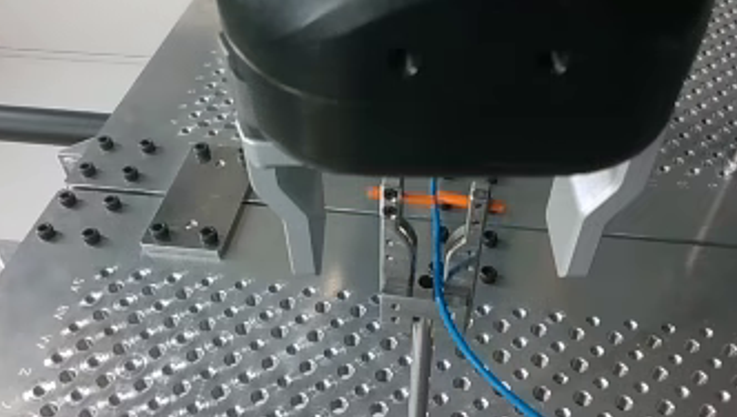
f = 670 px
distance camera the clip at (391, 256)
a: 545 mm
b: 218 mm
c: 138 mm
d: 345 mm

b

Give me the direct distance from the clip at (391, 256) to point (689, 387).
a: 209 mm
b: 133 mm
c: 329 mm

a

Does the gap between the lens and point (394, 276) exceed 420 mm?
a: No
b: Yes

a

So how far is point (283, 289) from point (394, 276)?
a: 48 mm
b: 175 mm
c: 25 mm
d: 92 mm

b

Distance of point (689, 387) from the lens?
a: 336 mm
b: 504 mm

a

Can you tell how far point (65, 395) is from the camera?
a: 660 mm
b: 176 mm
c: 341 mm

c

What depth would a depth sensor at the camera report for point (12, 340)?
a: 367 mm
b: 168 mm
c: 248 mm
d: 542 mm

a

